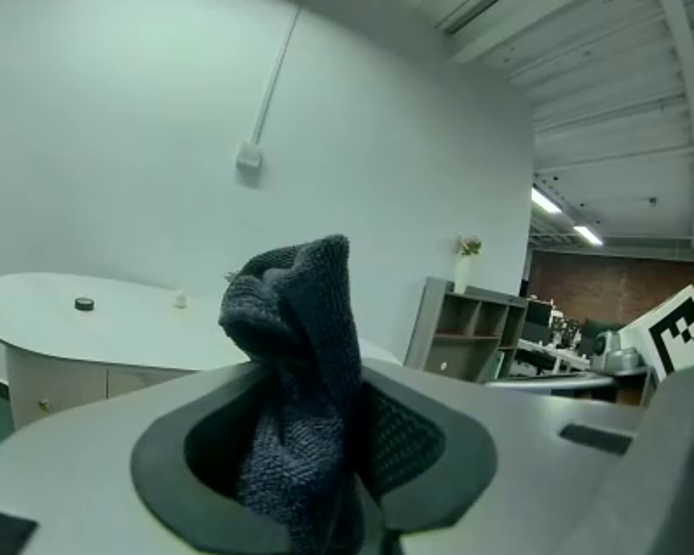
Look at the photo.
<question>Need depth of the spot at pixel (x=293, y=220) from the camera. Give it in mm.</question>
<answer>Approx. 1001 millimeters.</answer>
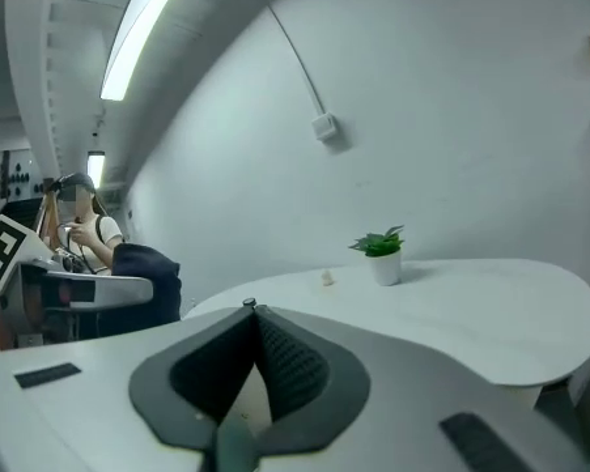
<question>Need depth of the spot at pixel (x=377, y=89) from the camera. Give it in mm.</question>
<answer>Approx. 599 millimeters.</answer>
